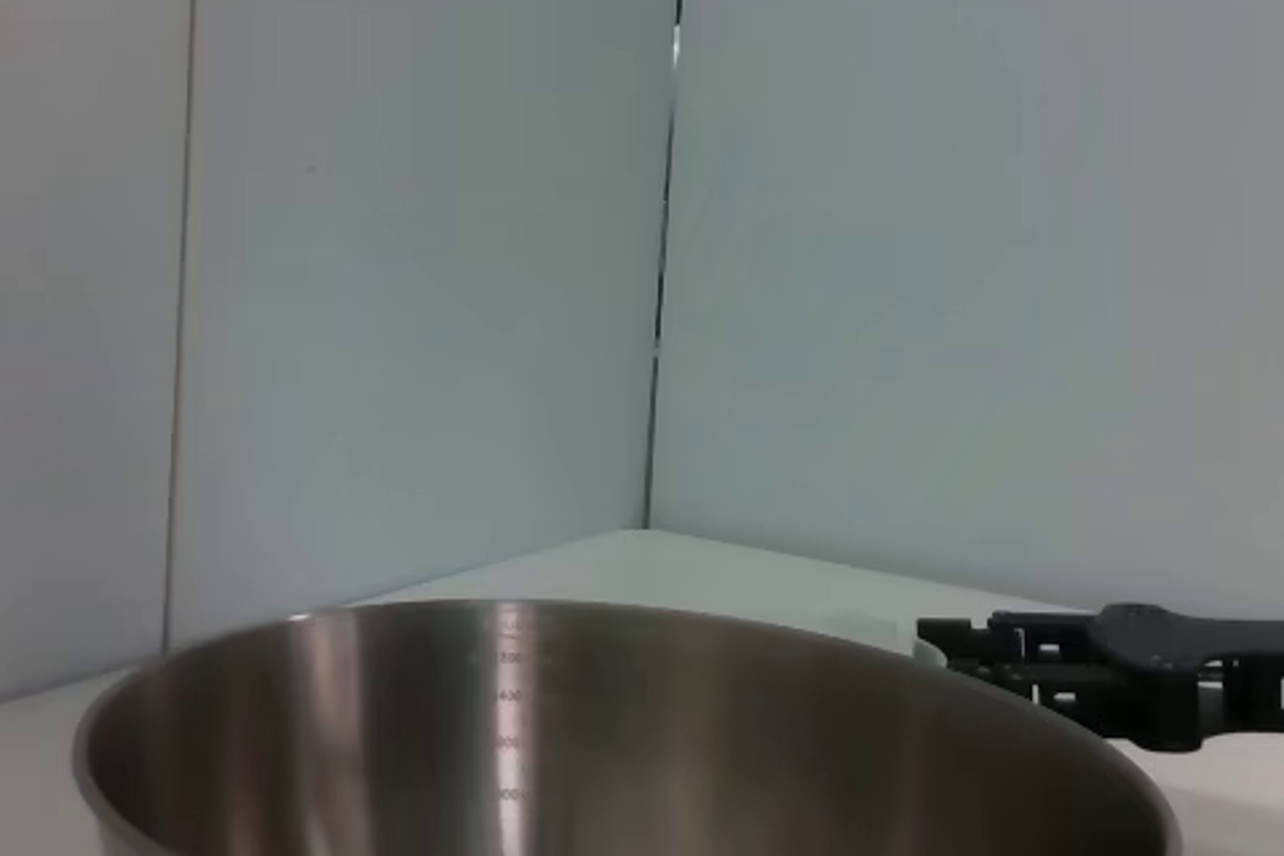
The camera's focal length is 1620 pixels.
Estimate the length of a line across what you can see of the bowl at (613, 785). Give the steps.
Physical size ≈ 21.3 cm
Edge pixels: (73, 773), (1140, 773)
Apparent size = 1140 − 73 = 1067 px
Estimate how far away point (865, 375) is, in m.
0.93
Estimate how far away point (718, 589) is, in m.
0.84
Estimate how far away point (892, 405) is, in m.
0.92
